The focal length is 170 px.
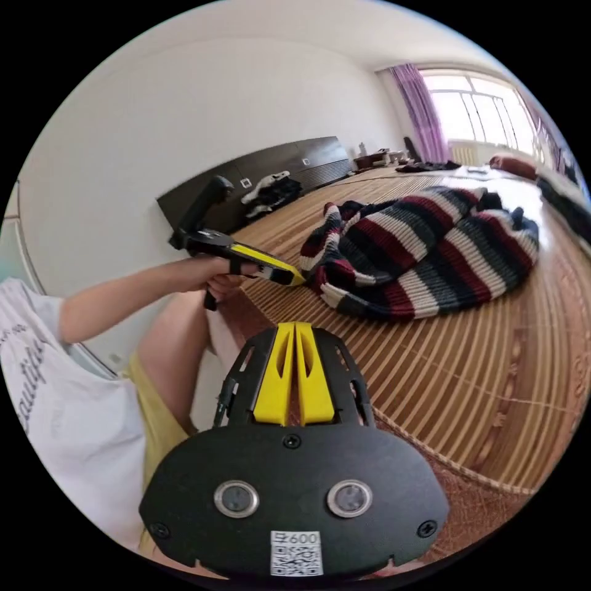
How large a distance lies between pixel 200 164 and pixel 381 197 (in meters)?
1.612

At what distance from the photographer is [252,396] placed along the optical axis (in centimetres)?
6.5

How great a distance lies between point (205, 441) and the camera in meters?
0.041

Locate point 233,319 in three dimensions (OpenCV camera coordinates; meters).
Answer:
(-0.110, 0.031, 0.291)

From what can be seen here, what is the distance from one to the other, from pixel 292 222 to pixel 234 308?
0.505m

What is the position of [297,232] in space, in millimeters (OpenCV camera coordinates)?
(2, -227, 537)

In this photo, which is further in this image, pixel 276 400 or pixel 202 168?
pixel 202 168

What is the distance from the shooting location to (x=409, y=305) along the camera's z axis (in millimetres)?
160

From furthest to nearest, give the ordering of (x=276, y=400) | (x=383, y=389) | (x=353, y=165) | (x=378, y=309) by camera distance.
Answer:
1. (x=353, y=165)
2. (x=378, y=309)
3. (x=383, y=389)
4. (x=276, y=400)

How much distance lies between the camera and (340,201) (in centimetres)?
68.5

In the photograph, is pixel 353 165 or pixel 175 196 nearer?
pixel 175 196

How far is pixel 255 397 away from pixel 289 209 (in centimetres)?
110.3

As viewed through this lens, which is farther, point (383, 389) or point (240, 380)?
point (383, 389)

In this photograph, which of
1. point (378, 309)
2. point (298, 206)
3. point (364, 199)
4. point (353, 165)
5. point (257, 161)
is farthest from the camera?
point (353, 165)

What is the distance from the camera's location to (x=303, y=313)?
232mm

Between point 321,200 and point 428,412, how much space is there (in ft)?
3.305

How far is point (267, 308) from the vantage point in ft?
0.900

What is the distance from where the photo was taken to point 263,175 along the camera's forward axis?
1446 millimetres

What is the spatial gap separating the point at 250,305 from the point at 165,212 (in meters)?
1.538

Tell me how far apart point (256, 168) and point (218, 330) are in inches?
69.47

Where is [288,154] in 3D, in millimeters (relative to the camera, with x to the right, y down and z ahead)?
(-87, -1638, 1507)

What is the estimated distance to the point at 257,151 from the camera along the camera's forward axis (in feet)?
4.391

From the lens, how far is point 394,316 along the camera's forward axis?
162 millimetres
